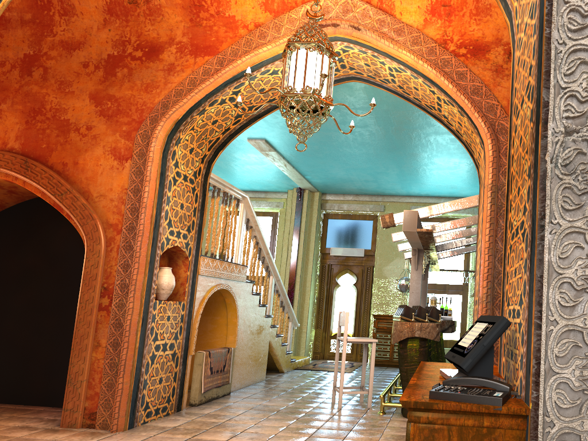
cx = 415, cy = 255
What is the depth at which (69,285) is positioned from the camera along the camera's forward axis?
6.13 m

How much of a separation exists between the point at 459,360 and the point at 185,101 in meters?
4.68

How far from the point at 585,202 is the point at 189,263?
5587mm

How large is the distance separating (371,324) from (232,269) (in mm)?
5917

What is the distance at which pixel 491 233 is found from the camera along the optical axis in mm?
4918

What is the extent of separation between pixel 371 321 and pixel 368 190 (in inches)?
135

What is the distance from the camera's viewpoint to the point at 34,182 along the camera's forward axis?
5409 millimetres

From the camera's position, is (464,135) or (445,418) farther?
(464,135)

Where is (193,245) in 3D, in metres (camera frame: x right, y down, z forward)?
(-2.77, -0.13, 6.21)

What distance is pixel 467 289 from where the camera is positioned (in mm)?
12761

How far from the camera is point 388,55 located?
17.8ft

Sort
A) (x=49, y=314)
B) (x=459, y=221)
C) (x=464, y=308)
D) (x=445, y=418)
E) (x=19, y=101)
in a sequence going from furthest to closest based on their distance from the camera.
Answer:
(x=464, y=308) > (x=459, y=221) > (x=49, y=314) > (x=19, y=101) > (x=445, y=418)

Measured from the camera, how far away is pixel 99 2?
216 inches

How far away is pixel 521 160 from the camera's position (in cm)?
234

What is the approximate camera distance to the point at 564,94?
1.74 m

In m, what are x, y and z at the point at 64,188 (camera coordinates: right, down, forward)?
(-3.84, -0.74, 5.38)

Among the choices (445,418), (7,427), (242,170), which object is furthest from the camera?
(242,170)

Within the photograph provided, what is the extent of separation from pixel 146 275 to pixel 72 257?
1.69 m

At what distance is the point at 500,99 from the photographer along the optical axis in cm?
516

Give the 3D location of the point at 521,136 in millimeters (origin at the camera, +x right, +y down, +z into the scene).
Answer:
(522, -578, 2371)

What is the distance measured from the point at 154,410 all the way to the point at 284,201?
332 inches

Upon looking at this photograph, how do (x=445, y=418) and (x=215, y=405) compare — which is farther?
(x=215, y=405)

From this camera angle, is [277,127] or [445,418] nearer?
[445,418]
